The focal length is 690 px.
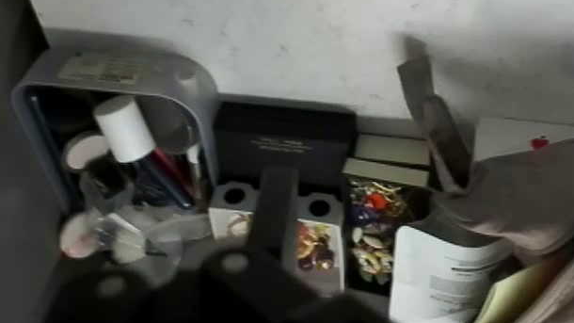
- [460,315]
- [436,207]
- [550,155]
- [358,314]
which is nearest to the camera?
[358,314]

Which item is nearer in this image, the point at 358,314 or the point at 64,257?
the point at 358,314

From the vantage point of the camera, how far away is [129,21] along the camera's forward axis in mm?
522

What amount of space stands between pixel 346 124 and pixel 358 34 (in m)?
0.08

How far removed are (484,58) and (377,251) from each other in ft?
0.64

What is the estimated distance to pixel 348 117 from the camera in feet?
1.75

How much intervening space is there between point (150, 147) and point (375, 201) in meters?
0.18

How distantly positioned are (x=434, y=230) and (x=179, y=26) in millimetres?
238

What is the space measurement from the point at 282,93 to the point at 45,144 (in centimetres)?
20.0

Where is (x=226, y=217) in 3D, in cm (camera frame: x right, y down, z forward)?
(-4.8, 4.5, 57.3)

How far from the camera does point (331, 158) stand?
1.735 ft

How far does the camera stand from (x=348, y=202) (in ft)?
1.82

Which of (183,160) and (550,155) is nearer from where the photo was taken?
(550,155)

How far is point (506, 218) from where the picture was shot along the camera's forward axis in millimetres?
409

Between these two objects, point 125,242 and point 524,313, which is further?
point 125,242

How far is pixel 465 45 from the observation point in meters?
0.47

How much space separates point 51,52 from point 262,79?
0.533 feet

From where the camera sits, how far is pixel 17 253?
23.72 inches

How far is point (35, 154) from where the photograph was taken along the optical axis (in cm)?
60.9

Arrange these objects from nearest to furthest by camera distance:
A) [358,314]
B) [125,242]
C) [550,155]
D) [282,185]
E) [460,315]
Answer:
1. [358,314]
2. [282,185]
3. [550,155]
4. [460,315]
5. [125,242]

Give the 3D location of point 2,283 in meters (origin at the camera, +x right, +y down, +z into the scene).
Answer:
(-0.226, 0.097, 0.586)

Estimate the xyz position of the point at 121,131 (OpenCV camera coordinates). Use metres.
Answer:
(-0.121, -0.023, 0.526)

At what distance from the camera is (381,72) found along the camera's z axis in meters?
0.50
